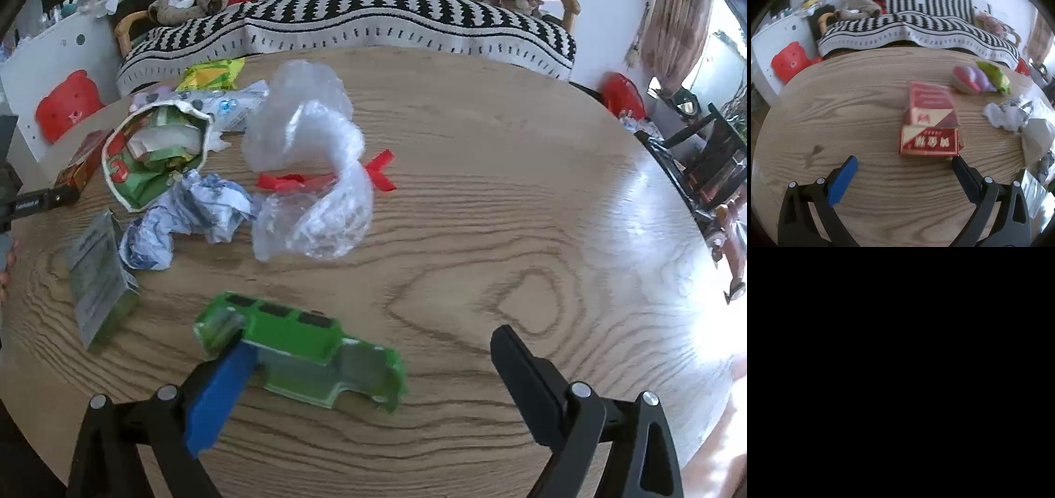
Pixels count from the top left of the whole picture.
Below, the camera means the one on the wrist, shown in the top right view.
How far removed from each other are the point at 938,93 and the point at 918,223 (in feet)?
0.477

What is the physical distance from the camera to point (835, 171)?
0.079 meters

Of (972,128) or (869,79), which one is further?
(869,79)

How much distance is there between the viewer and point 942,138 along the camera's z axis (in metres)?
0.103

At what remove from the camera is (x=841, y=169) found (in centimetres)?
8.4

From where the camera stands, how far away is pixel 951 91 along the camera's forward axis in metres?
0.176

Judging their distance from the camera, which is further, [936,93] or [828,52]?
[828,52]

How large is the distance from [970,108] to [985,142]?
5.7cm

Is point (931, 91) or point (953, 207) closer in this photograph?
point (953, 207)

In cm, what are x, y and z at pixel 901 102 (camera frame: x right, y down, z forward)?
(-0.4, -2.9, 16.2)

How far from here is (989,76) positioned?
0.539 feet

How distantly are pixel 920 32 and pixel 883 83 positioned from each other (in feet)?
1.990

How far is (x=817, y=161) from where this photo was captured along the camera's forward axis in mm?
114

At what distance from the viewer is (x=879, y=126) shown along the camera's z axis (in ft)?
0.463

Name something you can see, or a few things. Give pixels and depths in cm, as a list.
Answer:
- round wooden table [846,114]: 15.2 cm

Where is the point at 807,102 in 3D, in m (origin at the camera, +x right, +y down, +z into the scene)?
(-0.191, -0.041, 0.170)

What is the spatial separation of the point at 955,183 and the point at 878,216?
0.086 metres

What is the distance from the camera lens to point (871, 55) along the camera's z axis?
249mm
